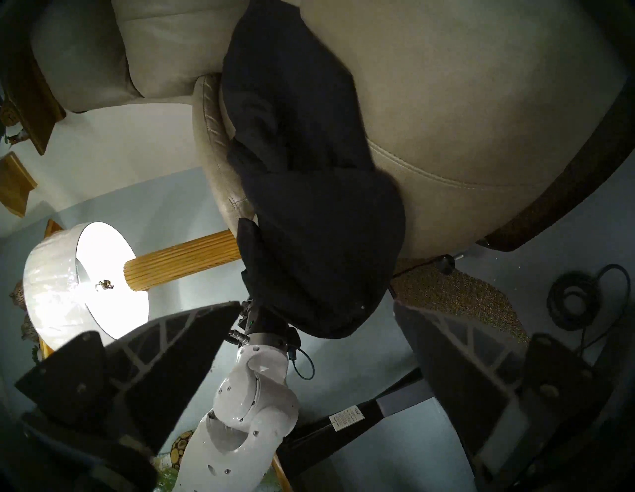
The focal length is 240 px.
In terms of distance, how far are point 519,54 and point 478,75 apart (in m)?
0.030

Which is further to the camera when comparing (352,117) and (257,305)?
(257,305)

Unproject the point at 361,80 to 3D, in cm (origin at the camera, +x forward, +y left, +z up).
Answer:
(18.4, -3.9, 13.1)

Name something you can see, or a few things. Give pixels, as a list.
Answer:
- cable coil [580,299]
- hanging jacket [309,171]

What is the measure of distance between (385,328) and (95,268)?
4.523ft

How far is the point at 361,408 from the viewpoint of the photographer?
0.763 metres

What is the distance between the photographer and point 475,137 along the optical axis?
6.38 inches

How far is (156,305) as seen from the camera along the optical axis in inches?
43.23

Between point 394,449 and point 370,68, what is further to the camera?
point 394,449

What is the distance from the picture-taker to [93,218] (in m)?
1.301

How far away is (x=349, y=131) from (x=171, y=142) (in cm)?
145.9

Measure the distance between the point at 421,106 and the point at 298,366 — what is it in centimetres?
111.1

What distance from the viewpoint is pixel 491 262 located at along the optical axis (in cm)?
53.8

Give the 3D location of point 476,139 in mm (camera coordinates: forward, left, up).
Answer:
(164, -120, 75)

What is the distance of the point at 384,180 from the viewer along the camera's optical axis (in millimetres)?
222

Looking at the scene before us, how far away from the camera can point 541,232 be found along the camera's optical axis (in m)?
0.405

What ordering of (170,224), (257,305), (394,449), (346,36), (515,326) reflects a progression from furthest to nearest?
(170,224)
(394,449)
(515,326)
(257,305)
(346,36)

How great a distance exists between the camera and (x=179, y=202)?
1396 mm
